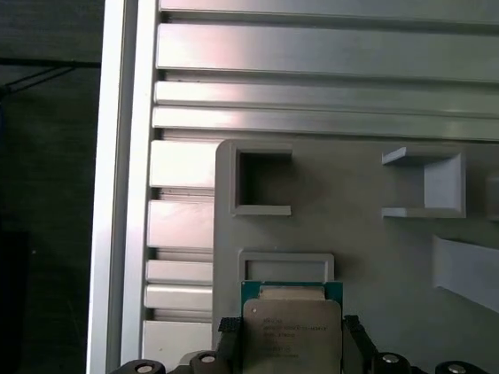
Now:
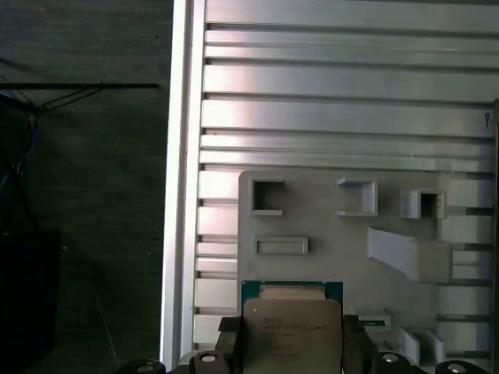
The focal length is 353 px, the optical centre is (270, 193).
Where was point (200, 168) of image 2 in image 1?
[154, 137]
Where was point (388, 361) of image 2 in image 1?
on the gripper
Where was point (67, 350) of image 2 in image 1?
[36, 369]
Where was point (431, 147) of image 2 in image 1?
out of view
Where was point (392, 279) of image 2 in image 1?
[474, 325]
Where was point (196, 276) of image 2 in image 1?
[145, 317]
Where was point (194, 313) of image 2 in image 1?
out of view
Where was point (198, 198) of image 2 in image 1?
[150, 187]
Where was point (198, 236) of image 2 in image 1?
[148, 248]
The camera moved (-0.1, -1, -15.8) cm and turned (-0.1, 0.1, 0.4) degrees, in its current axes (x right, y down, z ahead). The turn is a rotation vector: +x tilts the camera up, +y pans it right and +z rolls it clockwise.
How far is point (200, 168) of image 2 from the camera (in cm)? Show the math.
In image 1: (154, 137)
Lens distortion: small
Without the rotation = (154, 137) rotated by (0.1, -0.1, -0.4) degrees = (153, 137)
Parallax in x = 153 − 200 = -47 px
Pixels from centre = 153 − 270 = -117 px
Depth = (focal length × move right − pixels from centre × move ahead) / parallax = (353 × (-0.1) − (-117) × (-15.8)) / (-47) = (-35.3 − 1848.6) / (-47) = -1883.9 / (-47) = 40.1 cm
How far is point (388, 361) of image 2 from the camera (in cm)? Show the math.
In image 1: it moves with the camera, so can't triangulate
Depth ≈ 10.9 cm
